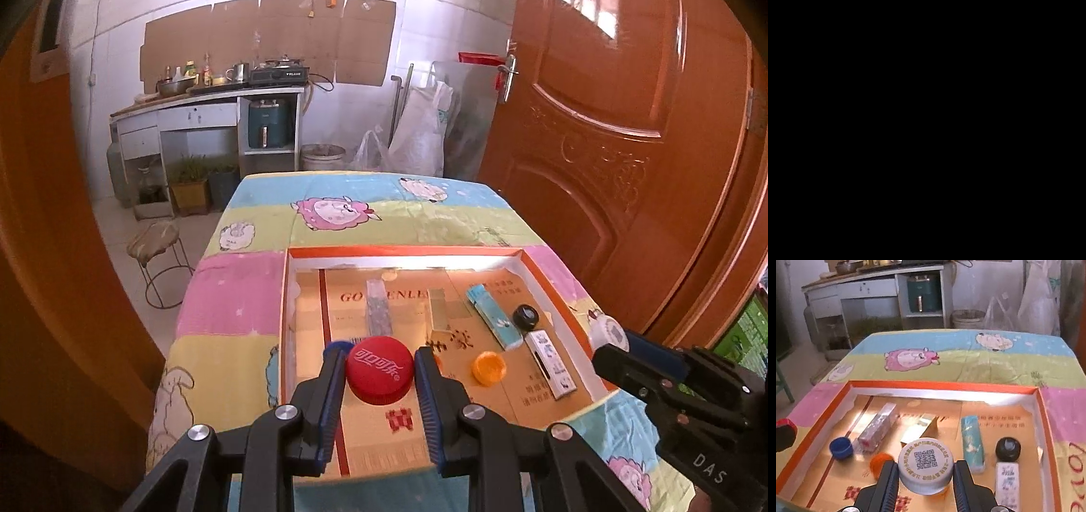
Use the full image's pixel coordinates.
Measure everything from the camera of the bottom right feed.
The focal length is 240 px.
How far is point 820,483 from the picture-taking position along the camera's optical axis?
0.246 metres

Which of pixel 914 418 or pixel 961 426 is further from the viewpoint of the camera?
pixel 914 418

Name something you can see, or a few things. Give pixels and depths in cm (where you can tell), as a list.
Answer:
- white box (1007, 483): 21.5 cm
- teal tube (972, 444): 25.8 cm
- black cap (1007, 448): 24.9 cm
- blue cap (841, 448): 27.3 cm
- QR code (926, 464): 11.5 cm
- gold box (918, 433)

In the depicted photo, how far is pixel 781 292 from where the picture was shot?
7.531 feet

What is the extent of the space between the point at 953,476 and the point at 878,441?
0.190m

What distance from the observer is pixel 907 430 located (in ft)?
1.017

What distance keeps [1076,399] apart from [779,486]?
1.458ft

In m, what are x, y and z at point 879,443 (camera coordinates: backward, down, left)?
(-0.291, 0.072, 0.065)

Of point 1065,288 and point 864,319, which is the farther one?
point 864,319

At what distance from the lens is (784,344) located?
2465 millimetres

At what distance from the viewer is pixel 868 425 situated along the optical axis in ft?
0.972

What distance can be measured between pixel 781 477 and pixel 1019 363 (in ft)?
1.448

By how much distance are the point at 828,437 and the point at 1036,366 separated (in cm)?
38.9

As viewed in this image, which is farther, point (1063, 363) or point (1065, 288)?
point (1065, 288)

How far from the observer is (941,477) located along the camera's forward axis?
11.0 centimetres

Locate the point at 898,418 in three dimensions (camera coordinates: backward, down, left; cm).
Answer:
(-33.4, 4.6, 4.7)

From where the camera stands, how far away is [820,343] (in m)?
2.082

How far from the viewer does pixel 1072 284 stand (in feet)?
4.107
